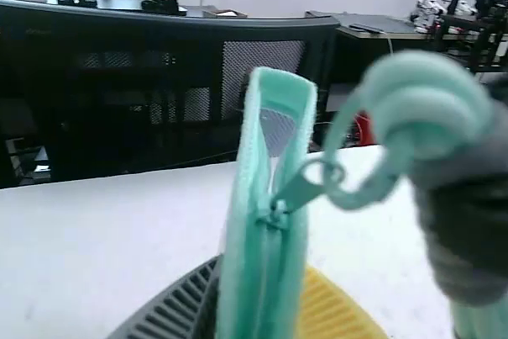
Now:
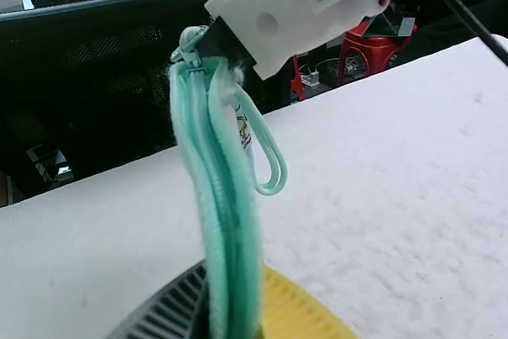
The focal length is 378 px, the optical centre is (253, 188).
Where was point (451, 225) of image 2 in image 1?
[428, 309]
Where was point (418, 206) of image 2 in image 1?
[398, 282]
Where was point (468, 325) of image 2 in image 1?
out of view
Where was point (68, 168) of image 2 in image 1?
[47, 167]
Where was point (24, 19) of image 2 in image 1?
[47, 12]
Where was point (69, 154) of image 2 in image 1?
[54, 153]
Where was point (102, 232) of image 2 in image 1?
[68, 241]
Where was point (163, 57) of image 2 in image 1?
[173, 82]
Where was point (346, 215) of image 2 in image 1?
[325, 277]
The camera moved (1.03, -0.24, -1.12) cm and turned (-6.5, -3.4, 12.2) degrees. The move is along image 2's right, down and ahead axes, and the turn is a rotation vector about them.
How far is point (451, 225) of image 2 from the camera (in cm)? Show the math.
Same point in image 1: (428, 309)
Lens distortion: small
With the camera's turn undone = (428, 309) rotated by (6.5, 3.4, -12.2) degrees = (469, 225)
Shift in x = 469 - 451 = 18 px
Pixels from centre = 469 - 253 = 216 px
Depth = (focal length * move right - pixels from centre * move ahead) / shift = (378 * 1.03 - 216 * (-1.12)) / 18 = (389.34 - (-241.92)) / 18 = 631.26 / 18 = 35.1 cm
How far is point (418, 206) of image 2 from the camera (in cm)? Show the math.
Same point in image 1: (398, 282)
Lens distortion: small
With the camera's turn undone = (398, 282) rotated by (6.5, 3.4, -12.2) degrees = (434, 205)
Shift in x = 434 - 418 = 16 px
Pixels from centre = 434 - 253 = 181 px
Depth = (focal length * move right - pixels from centre * move ahead) / shift = (378 * 1.03 - 181 * (-1.12)) / 16 = (389.34 - (-202.72)) / 16 = 592.06 / 16 = 37.0 cm
